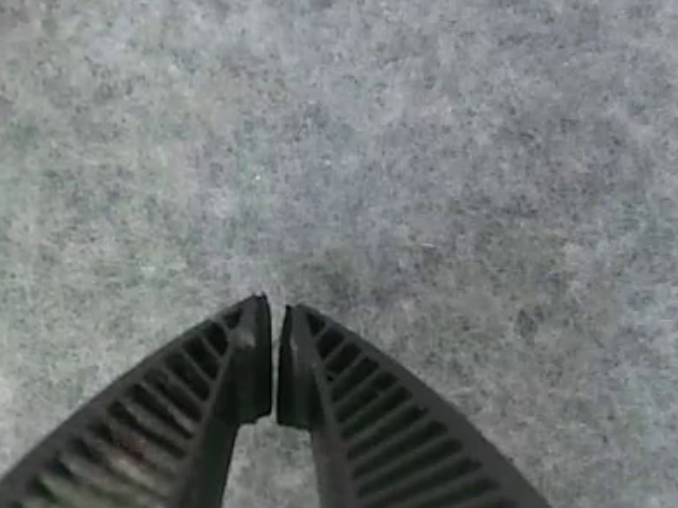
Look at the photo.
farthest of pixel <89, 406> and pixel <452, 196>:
Pixel <452, 196>
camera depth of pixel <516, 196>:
16.5 centimetres
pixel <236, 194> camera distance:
16.0 centimetres
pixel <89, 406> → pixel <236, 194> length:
6.7 centimetres
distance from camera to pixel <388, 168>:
16.4 centimetres
